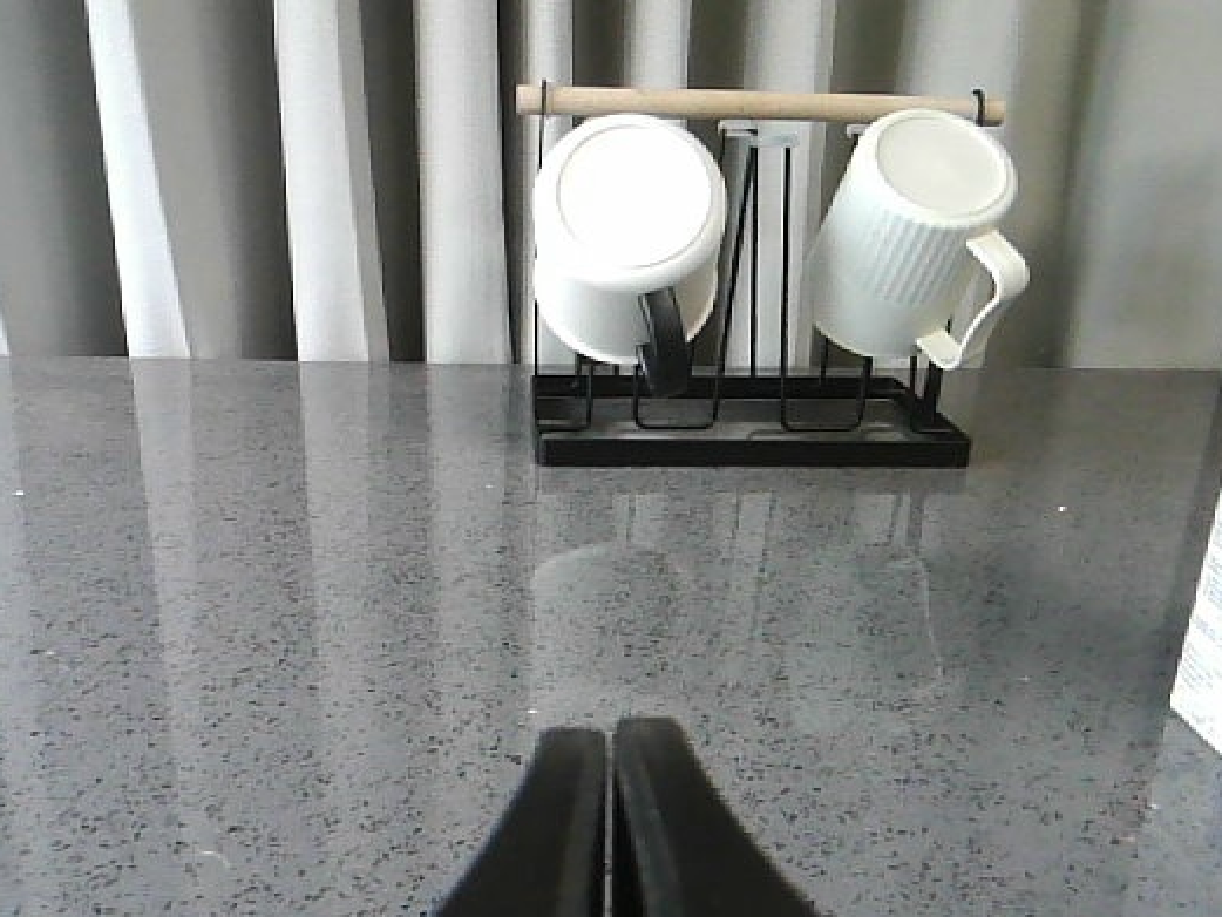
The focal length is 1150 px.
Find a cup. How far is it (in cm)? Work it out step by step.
Pixel: (925, 193)
Edges: (878, 357), (979, 127)
Size in pixels = √((979 - 878)² + (357 - 127)²) = 251 px
True size ≈ 11.6 cm
Depth = focal length · true size / size in pixels = 1150 · 11.6 / 251 = 53.1 cm
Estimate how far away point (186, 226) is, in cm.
71.3
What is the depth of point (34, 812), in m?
0.304
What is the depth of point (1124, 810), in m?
0.323
